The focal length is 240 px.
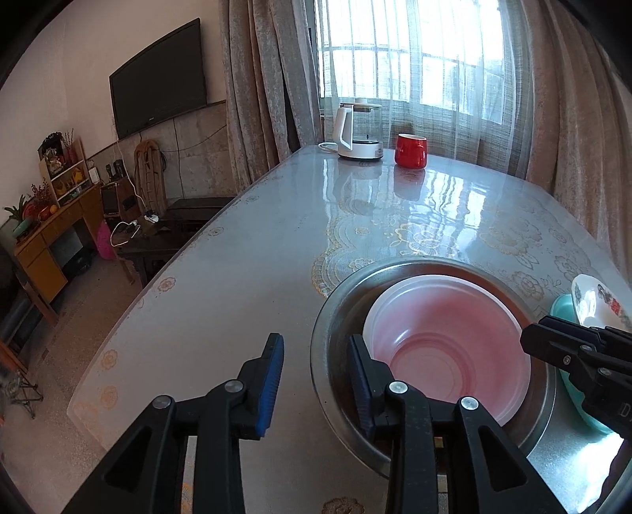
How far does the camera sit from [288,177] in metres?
0.516

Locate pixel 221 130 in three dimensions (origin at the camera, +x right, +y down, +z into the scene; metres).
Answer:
(-0.528, -0.830, 1.133)

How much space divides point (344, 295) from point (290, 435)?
104 millimetres

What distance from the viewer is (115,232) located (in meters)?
1.285

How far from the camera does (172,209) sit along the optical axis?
4.527ft

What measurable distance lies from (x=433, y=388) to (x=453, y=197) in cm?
41.4

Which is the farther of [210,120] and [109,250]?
[109,250]

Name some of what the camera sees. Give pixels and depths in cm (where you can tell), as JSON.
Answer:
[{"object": "pink-white plastic bowl", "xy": [441, 336], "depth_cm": 16.9}, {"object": "white patterned plate", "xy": [589, 300]}, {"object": "red mug", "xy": [410, 150], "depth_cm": 52.4}, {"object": "steel basin", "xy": [395, 269], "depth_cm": 17.8}, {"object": "teal dish", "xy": [562, 308]}, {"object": "white-and-glass kettle", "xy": [357, 134]}]

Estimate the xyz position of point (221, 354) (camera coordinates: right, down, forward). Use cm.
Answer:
(-7.9, 6.7, 18.9)

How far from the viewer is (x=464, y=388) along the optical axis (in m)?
0.143

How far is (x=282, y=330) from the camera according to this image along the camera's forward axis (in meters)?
0.207

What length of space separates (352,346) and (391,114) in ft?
3.805

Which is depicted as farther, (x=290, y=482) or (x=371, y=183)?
(x=371, y=183)

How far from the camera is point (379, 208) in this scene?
1.236 feet

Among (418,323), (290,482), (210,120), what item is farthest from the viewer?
(210,120)

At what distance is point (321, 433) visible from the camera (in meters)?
0.139

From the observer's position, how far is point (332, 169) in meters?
0.554

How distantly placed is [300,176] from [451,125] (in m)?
0.824
